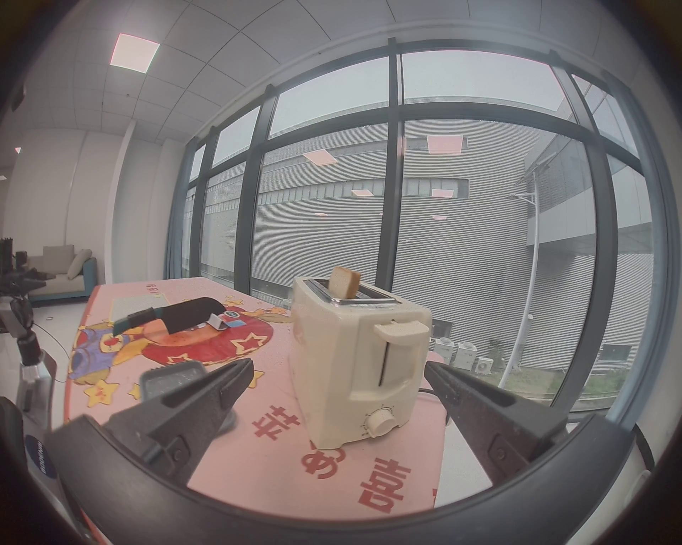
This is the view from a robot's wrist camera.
greater camera distance (the toaster at pixel (355, 354), the spot at (210, 165)) - the spot at (210, 165)
farther from camera (the spot at (343, 194) vs the spot at (411, 368)) - the spot at (343, 194)
the spot at (357, 122) depth - 1.14 m
